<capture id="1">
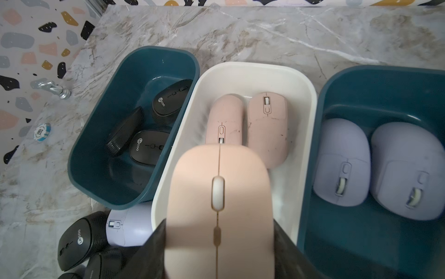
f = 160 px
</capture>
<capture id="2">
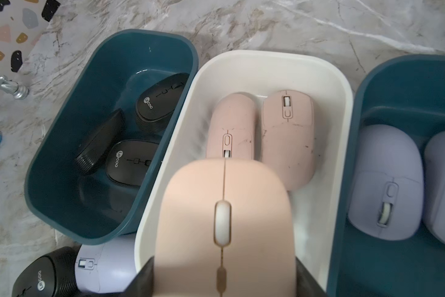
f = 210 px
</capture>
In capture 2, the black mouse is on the left.
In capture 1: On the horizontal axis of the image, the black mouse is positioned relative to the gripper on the left.
